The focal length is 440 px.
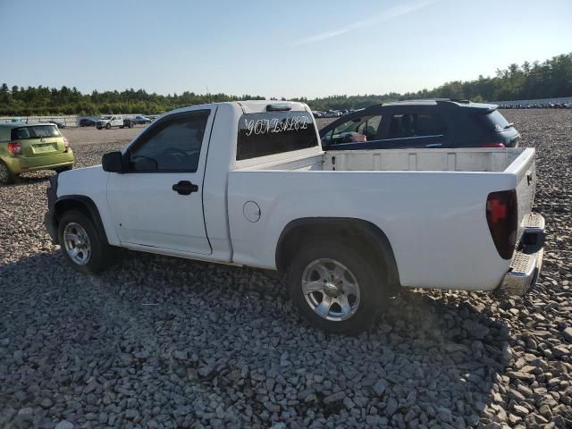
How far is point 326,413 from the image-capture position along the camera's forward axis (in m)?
2.76

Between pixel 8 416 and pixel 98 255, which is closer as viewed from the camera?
pixel 8 416

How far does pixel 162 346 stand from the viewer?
3525 millimetres

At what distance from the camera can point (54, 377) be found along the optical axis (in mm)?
3170

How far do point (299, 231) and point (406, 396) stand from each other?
4.63 feet

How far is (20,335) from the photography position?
12.4 feet

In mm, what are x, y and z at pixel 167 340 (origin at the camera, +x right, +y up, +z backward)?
(-962, -1020, -3613)

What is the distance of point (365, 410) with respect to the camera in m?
2.74

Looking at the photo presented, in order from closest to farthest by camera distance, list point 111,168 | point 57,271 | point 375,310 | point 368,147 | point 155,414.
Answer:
point 155,414
point 375,310
point 111,168
point 57,271
point 368,147

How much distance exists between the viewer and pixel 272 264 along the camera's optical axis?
3744 millimetres

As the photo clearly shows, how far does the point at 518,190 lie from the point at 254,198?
6.37ft

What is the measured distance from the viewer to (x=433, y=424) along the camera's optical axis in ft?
8.46

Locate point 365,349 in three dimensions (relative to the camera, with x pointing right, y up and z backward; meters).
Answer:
(0.61, -1.02, -3.37)

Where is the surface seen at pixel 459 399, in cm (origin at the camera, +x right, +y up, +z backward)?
(109, -115, -278)

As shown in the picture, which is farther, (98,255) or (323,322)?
(98,255)

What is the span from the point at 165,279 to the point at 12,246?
293cm

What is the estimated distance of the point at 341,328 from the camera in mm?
3502

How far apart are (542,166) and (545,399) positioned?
9.79 meters

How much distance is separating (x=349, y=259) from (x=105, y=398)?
1.93 metres

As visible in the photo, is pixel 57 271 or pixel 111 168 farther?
pixel 57 271

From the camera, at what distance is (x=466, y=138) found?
673cm

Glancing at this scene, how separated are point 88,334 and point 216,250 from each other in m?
1.27

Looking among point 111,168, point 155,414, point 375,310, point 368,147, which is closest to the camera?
point 155,414
